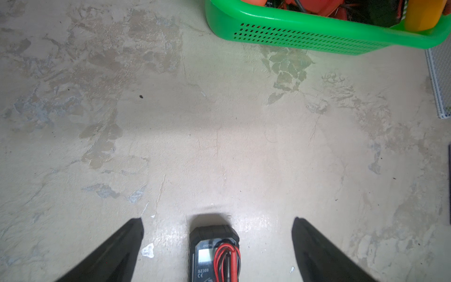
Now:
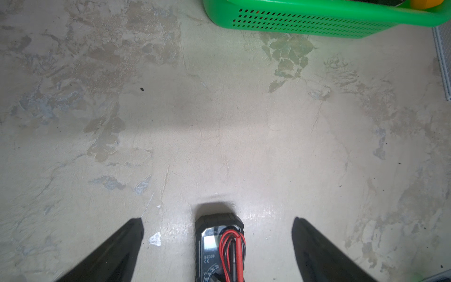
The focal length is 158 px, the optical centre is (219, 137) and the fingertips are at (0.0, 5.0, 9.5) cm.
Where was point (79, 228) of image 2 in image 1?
[69, 238]
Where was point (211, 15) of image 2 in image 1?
[213, 27]
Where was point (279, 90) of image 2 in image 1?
[277, 102]
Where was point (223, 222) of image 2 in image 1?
[218, 235]
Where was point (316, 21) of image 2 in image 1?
[315, 38]
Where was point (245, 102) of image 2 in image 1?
[244, 113]
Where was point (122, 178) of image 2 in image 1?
[117, 186]
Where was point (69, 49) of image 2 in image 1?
[69, 54]
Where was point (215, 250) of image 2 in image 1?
[209, 263]
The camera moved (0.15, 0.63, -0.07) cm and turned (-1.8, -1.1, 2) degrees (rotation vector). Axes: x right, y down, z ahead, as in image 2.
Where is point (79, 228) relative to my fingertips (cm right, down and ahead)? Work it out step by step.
Same point in image 1: (69, 238)
Lens distortion: small
With the camera's turn undone = (69, 238) rotated by (1.8, 1.1, -2) degrees = (81, 234)
Shift in y = 234 - 228 = 6 px, too small to triangulate
Estimated depth ≈ 19.3 cm
Right of the camera ≈ -17.1 cm
Down from the camera ≈ 10.5 cm
From the fingertips = (right, down, depth) - fingertips = (-17.1, 10.5, 19.3) - (0.0, 5.0, 9.5) = (-17.1, 5.5, 9.8) cm
Between the fingers? no
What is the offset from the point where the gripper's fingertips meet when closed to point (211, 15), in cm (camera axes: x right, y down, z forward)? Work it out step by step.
Same point in image 1: (213, 27)
Lens distortion: small
With the camera's turn undone = (213, 27) rotated by (1.8, 1.1, -2) degrees = (212, 20)
Shift in y = 20 - 15 = 5 px, too small to triangulate
Estimated depth ≈ 21.1 cm
Right of the camera ≈ -1.0 cm
Down from the camera ≈ -15.2 cm
From the fingertips = (right, down, depth) - fingertips = (-1.0, -15.2, 21.1) - (0.0, 5.0, 9.5) = (-1.0, -20.2, 11.6) cm
Between the fingers? no
